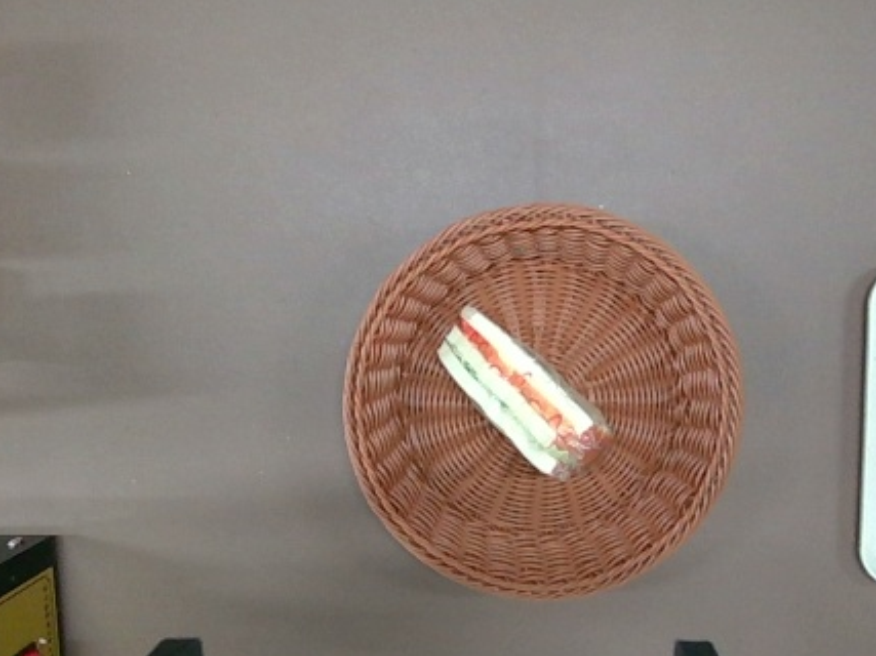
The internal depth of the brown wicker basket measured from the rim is 0.045 meters.
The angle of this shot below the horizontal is 86°.
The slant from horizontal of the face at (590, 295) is 4°.
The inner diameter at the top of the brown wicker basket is 0.275 meters.
